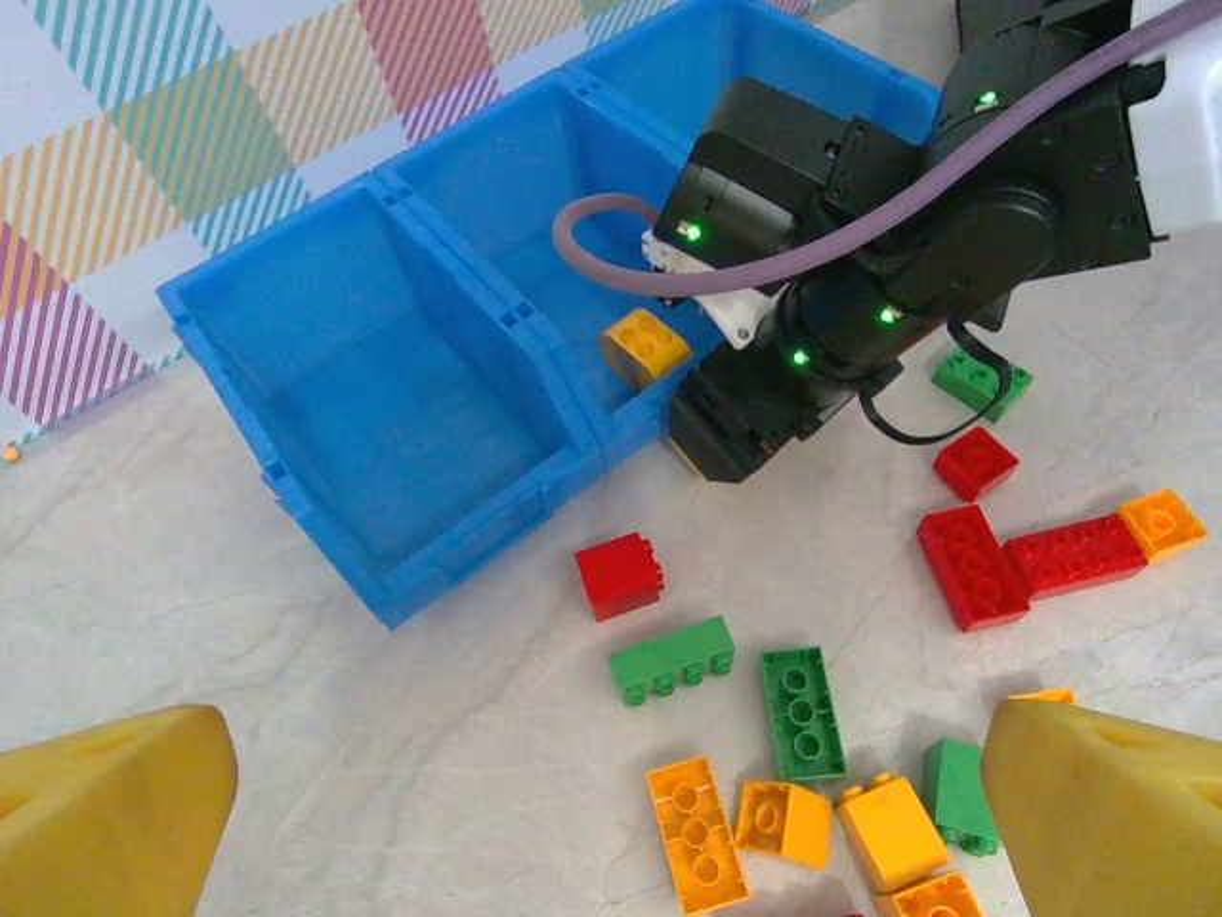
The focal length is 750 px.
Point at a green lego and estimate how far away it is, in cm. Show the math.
Position in the image: (808, 746)
Opposite edges: (787, 649), (815, 778)
Size in pixels = sqrt((815 - 787)**2 + (778 - 649)**2) = 132 px
Real size ~ 6.3 cm
Distance from the camera = focal length * real size / size in pixels = 750 * 6.3 / 132 = 35.8 cm
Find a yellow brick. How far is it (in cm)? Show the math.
Position in the image: (898, 845)
Opposite edges: (853, 849), (926, 813)
Size in pixels = sqrt((926 - 853)**2 + (849 - 813)**2) = 81 px
Real size ~ 3.7 cm
Distance from the camera = focal length * real size / size in pixels = 750 * 3.7 / 81 = 34.3 cm
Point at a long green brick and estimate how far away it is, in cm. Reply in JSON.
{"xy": [961, 373], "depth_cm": 46.6}
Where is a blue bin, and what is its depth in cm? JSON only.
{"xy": [396, 342], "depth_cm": 54.9}
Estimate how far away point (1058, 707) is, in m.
0.09
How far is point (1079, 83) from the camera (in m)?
0.21
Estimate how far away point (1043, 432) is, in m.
0.46
